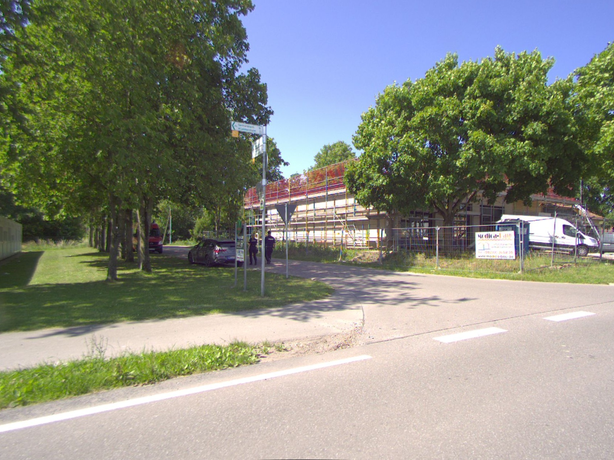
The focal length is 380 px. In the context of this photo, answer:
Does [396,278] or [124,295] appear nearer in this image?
[124,295]

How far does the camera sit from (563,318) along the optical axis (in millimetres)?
6859

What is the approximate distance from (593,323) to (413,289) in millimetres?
4288

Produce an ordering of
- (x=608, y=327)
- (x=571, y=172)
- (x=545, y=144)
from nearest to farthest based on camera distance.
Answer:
1. (x=608, y=327)
2. (x=545, y=144)
3. (x=571, y=172)

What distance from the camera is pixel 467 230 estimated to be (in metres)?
30.9

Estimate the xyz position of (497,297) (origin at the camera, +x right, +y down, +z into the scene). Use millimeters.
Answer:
(4514, 1538, 8946)

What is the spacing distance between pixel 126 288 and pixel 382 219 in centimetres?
1861

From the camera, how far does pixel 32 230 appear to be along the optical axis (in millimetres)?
51237

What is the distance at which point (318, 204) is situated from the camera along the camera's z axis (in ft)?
109

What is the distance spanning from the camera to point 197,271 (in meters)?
15.5

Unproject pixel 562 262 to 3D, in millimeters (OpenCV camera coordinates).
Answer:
(9985, 1236, 14805)

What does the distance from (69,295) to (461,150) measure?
572 inches

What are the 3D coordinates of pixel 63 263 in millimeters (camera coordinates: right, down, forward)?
(-13363, 1765, 20656)

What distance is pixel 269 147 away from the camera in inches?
559

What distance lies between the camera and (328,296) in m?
9.42

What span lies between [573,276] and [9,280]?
19.7 metres

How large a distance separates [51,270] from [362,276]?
46.4 feet

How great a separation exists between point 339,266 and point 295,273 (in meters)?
3.83

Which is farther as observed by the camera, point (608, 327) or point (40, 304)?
point (40, 304)

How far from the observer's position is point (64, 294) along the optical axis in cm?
978

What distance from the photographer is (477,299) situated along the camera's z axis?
8711mm

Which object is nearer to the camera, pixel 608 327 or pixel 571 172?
pixel 608 327

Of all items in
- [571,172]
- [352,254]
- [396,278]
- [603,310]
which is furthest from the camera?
[352,254]
